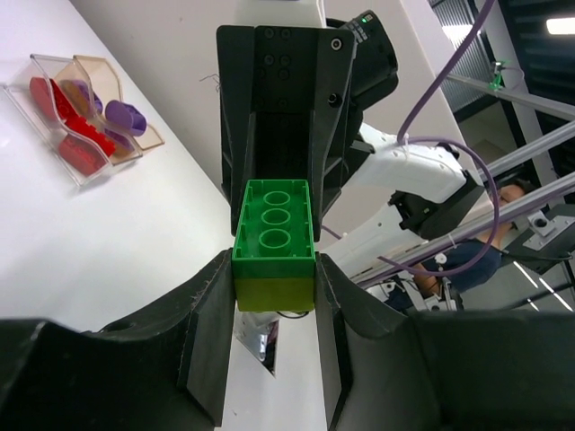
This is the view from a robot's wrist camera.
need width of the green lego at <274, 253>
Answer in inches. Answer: Something like 1.2 inches.
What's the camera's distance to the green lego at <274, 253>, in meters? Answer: The depth is 0.136 meters.
